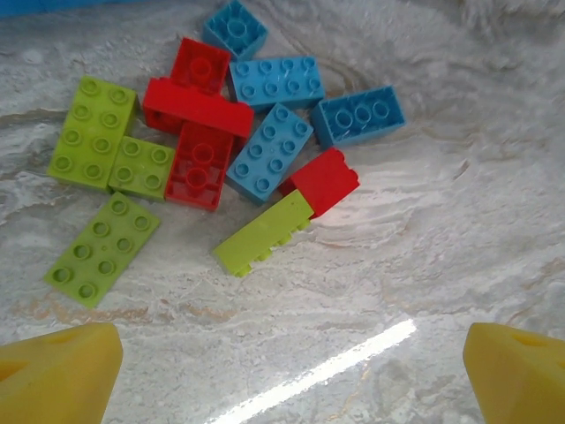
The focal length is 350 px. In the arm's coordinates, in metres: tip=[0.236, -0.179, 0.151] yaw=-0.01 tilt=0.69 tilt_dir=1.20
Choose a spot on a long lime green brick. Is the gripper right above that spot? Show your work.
Long lime green brick: at (101, 253)
Going straight down, the gripper lands at: (232, 305)
Error right in the image ~ -0.078 m
Error up in the image ~ 0.031 m
Image right, in the arm's axes = (cos(yaw), sin(yaw)) = (cos(-0.01), sin(-0.01)) = (1.000, -0.010)
Image up, in the arm's axes = (-sin(yaw), cos(yaw)) = (0.010, 1.000)
Move = error right * image right + error up * image up = -0.078 * (1.000, -0.010) + 0.031 * (0.010, 1.000) = (-0.078, 0.032) m
Goal = tip + move = (0.236, -0.179) + (-0.078, 0.032) = (0.158, -0.147) m
Distance to move = sqrt((-0.078)**2 + 0.032**2) = 0.084 m
Lined up (within 0.02 m)? 0.084 >= 0.02, so no
